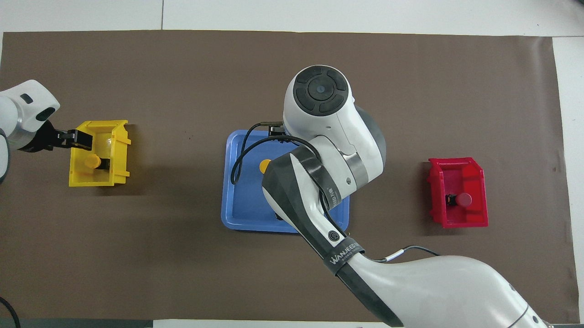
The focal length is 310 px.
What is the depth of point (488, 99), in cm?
87.8
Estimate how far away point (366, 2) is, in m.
0.917
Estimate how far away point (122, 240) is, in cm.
83.2
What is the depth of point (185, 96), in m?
0.880
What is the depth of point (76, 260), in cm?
82.5
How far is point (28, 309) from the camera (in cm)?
81.0
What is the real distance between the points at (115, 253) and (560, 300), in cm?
117.0
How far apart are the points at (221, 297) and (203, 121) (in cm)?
47.6
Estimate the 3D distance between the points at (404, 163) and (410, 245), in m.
0.219
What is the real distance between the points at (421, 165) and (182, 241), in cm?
67.8
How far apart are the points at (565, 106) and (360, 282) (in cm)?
91.2
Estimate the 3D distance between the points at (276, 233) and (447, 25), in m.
0.771
